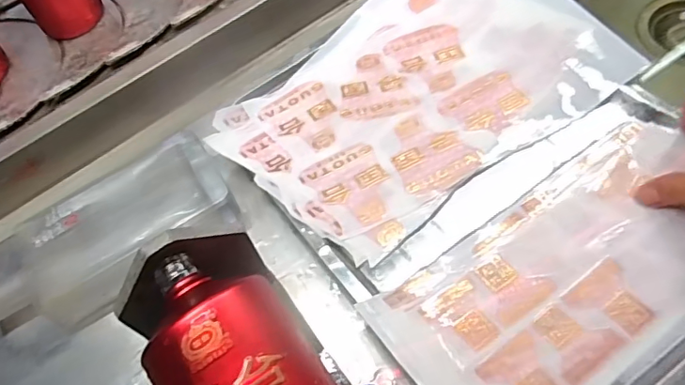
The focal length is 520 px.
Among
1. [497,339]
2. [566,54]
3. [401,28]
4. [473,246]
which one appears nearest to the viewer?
[497,339]

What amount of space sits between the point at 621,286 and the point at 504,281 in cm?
7.4

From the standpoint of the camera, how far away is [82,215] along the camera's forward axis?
426 millimetres

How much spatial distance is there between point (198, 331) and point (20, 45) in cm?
50.7

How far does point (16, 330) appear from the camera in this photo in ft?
1.389

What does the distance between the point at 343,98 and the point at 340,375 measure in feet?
0.825

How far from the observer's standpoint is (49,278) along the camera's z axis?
400 mm

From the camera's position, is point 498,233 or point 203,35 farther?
point 203,35

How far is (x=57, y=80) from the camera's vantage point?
0.526m

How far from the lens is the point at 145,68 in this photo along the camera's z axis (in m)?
0.533

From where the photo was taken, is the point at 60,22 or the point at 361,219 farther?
the point at 60,22

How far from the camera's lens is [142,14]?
56.4cm

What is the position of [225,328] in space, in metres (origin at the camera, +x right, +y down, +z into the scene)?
(-0.060, 0.068, 0.260)

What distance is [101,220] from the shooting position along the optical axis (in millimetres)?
429

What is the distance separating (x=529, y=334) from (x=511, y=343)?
1.4cm

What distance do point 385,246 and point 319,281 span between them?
59mm

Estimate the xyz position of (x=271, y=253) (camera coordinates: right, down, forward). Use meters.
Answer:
(-0.061, 0.051, 0.438)

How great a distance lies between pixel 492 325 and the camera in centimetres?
39.0

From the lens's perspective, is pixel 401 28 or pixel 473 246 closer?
pixel 473 246

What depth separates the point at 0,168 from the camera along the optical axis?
51.9 centimetres

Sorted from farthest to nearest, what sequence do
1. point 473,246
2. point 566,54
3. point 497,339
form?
1. point 566,54
2. point 473,246
3. point 497,339

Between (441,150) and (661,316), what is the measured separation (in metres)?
0.189

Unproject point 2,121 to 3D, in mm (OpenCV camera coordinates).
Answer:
(-360, -75, 504)
